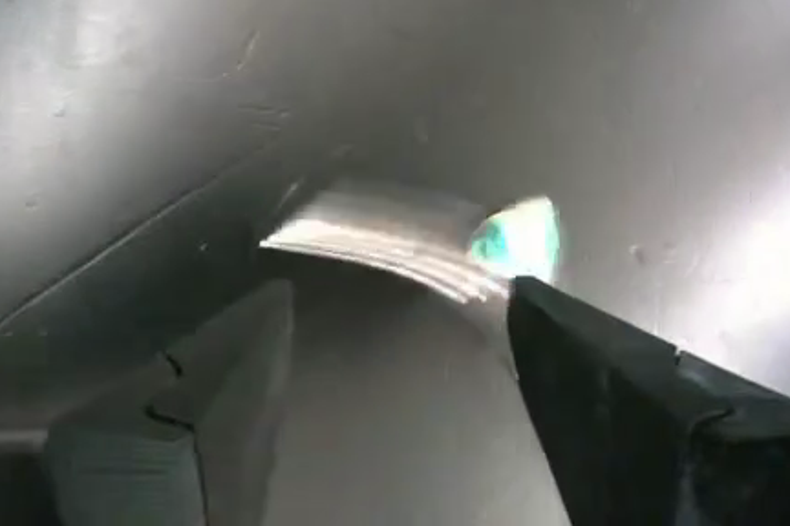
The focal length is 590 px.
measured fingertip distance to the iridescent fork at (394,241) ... 15 millimetres
